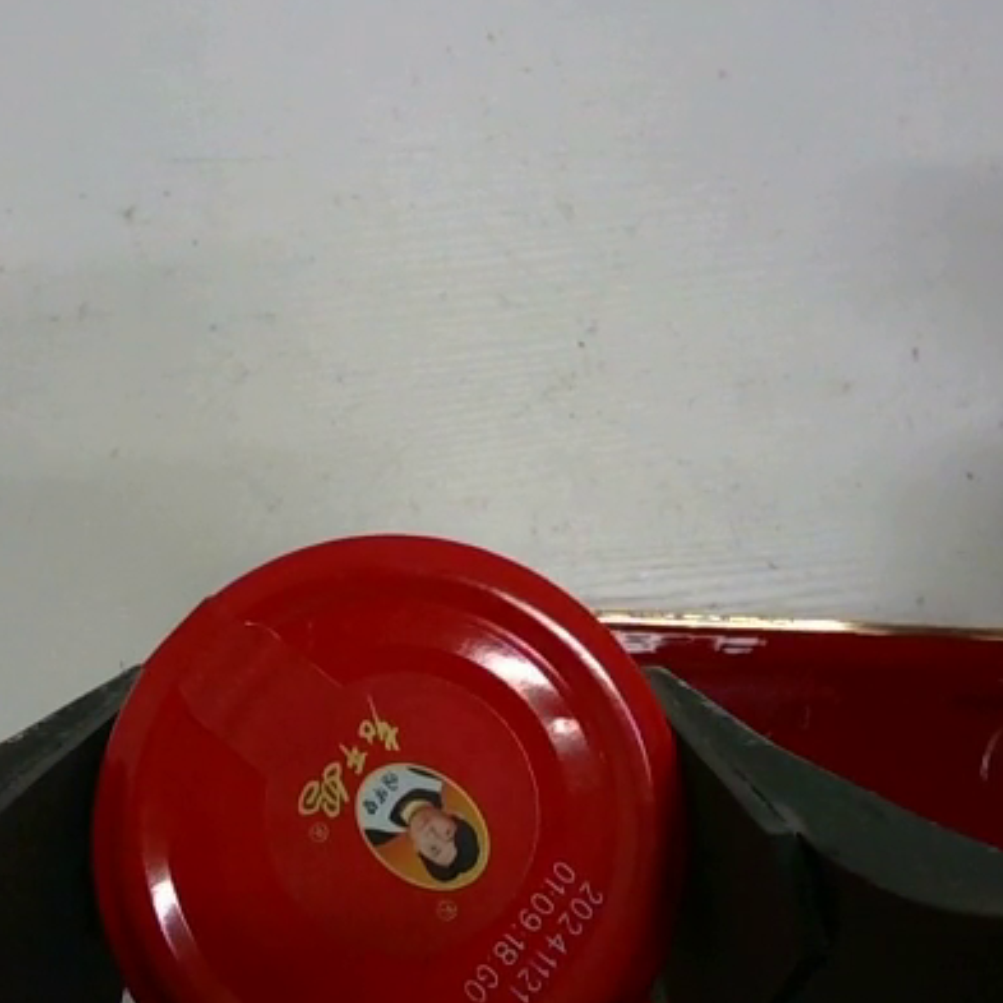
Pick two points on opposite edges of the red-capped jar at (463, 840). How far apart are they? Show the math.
Actual span ≈ 6.3 cm
Edge pixels: (95, 840), (677, 840)
Span in pixels = 677 − 95 = 582 px
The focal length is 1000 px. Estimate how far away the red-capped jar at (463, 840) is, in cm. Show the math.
Depth = focal length × actual span / span in pixels = 1000 × 6.3 / 582 = 10.8 cm
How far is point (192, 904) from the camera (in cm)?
10.2
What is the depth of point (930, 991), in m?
0.060
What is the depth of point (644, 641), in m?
0.250
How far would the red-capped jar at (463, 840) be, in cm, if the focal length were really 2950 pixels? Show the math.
Depth = focal length × actual span / span in pixels = 2950 × 6.3 / 582 = 31.9 cm
